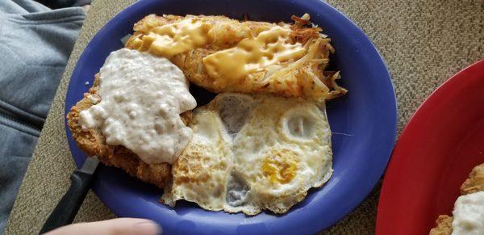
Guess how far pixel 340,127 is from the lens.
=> About 57.3 centimetres.
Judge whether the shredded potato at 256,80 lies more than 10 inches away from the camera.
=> Yes
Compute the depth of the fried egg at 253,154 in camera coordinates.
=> Its depth is about 56.1 centimetres.
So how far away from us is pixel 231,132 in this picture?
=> Pixel 231,132 sits about 58.0 centimetres away.
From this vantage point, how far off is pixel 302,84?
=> Estimated at 56.5 centimetres.
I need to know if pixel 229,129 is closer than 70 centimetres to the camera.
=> Yes
